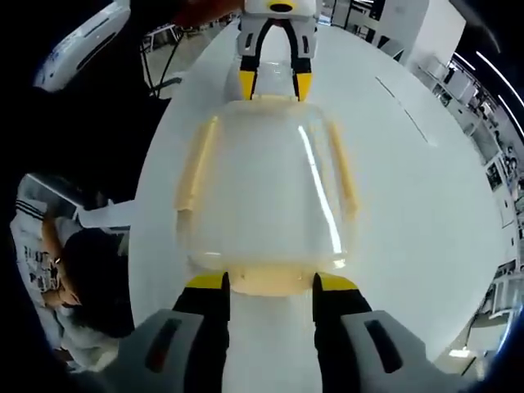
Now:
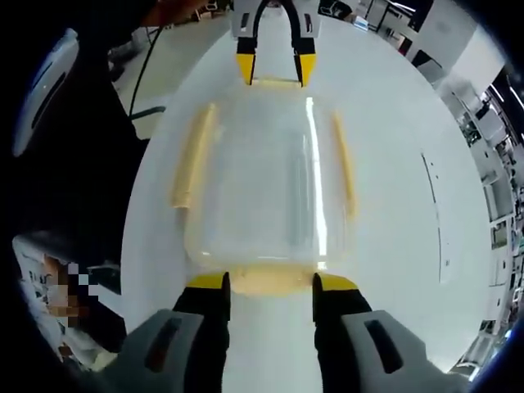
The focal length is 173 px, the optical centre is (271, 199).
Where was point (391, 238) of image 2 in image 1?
[363, 101]
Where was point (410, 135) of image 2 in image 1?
[364, 70]
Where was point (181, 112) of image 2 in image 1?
[206, 64]
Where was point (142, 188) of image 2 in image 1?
[185, 90]
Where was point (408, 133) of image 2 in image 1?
[363, 69]
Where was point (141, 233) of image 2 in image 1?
[184, 105]
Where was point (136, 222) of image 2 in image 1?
[179, 102]
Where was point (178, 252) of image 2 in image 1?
[216, 103]
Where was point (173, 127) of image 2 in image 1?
[203, 68]
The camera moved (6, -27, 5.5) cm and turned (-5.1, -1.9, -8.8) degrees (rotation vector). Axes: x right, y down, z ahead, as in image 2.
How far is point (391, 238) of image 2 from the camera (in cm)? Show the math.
Match in image 1: (363, 101)
Lens distortion: too large to triangulate
Depth by eye ≈ 21.8 cm
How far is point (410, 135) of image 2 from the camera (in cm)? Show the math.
Match in image 1: (364, 70)
Lens distortion: too large to triangulate
Depth by eye ≈ 30.2 cm
